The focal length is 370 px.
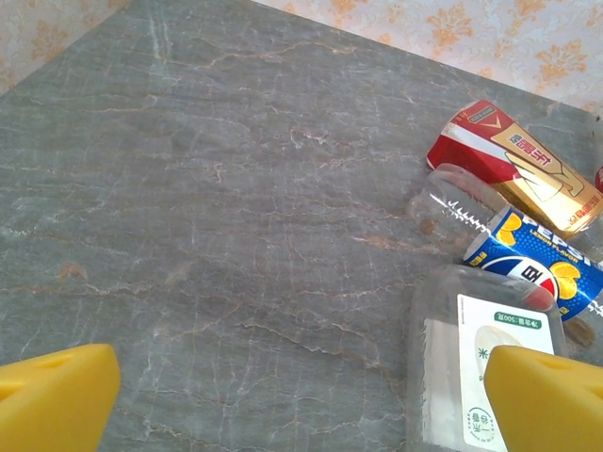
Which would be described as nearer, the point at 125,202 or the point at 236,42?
the point at 125,202

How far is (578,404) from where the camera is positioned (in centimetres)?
6.5

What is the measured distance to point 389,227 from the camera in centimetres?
32.6

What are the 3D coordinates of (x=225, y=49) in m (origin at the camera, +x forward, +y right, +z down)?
(0.436, -0.084, -0.210)

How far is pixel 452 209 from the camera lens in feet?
0.903

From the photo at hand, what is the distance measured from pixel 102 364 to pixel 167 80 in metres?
0.371

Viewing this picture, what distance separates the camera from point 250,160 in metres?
0.347

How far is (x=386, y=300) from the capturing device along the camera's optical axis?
28.7cm

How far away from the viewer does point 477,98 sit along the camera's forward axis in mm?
451

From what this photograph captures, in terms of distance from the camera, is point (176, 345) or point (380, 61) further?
point (380, 61)

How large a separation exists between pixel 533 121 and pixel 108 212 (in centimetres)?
47.4

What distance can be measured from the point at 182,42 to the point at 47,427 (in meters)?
0.453

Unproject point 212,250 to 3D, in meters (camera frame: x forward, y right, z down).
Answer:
(0.290, -0.066, 0.018)

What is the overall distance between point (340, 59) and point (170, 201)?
286 mm

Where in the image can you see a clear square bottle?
[471, 367]

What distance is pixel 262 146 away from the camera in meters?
0.358

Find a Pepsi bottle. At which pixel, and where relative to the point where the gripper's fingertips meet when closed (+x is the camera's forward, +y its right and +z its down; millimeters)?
[537,268], offset (164, 168, -5)

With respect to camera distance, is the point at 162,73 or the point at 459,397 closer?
the point at 459,397

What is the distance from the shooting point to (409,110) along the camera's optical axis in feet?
1.375

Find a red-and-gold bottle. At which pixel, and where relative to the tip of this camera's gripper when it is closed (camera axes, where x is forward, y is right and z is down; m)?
(513,160), offset (0.210, 0.178, -0.089)
